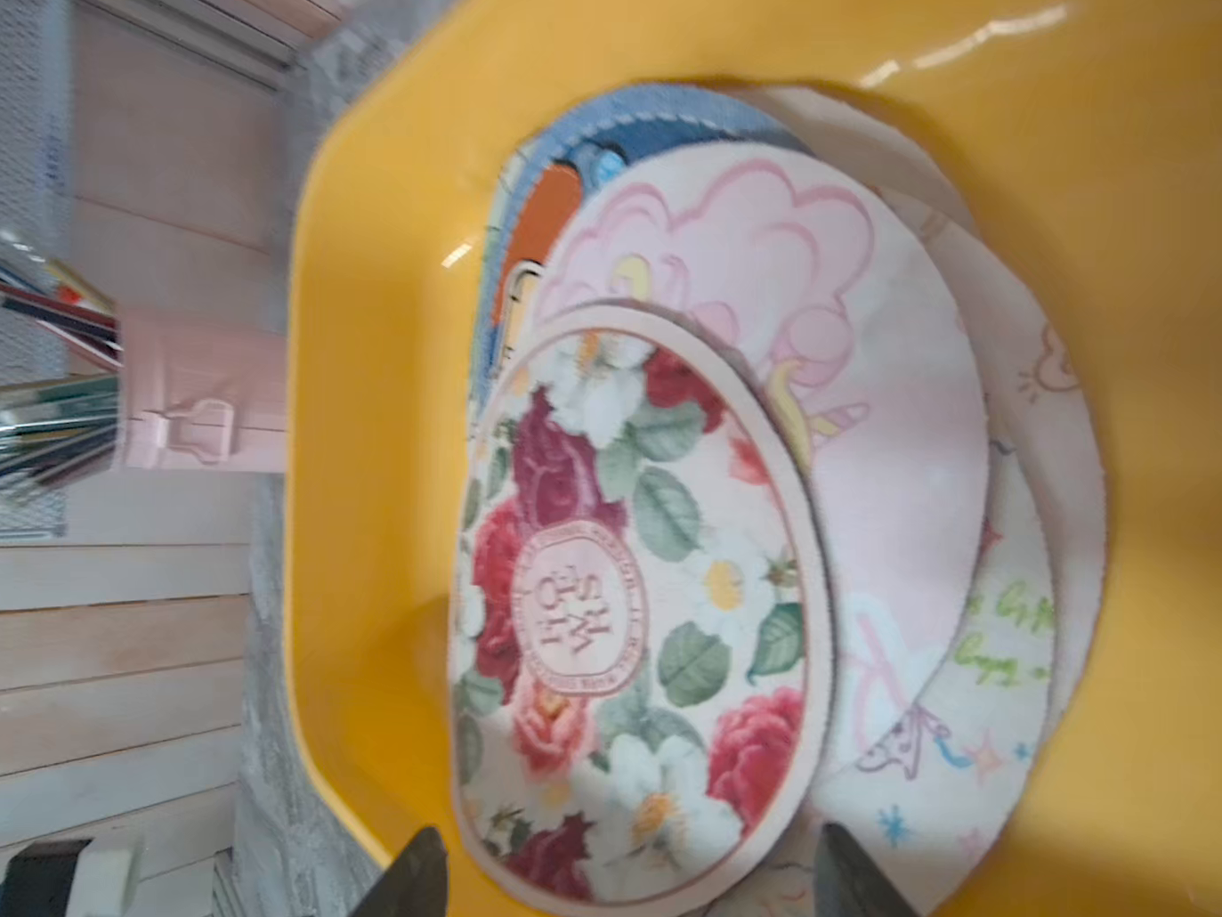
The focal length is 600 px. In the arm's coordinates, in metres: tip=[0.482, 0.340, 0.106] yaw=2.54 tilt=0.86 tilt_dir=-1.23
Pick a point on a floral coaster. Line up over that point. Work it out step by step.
Floral coaster: at (636, 623)
Going straight down, the gripper lands at: (844, 742)
Offset right in the picture ≈ -0.063 m
Offset up in the picture ≈ 0.021 m
Picture right, in the arm's axes = (cos(yaw), sin(yaw)) = (cos(2.54), sin(2.54)) = (-0.824, 0.566)
Picture up, in the arm's axes = (-sin(yaw), cos(yaw)) = (-0.566, -0.824)
Move = offset right × picture right + offset up × picture up = -0.063 × (-0.824, 0.566) + 0.021 × (-0.566, -0.824) = (0.040, -0.053) m
Target = tip + move = (0.482, 0.340) + (0.040, -0.053) = (0.522, 0.287) m
Distance to move = √(0.040² + (-0.053)²) = 0.066 m
Lined up to begin with (within 0.02 m)? 0.066 ≥ 0.02, so no
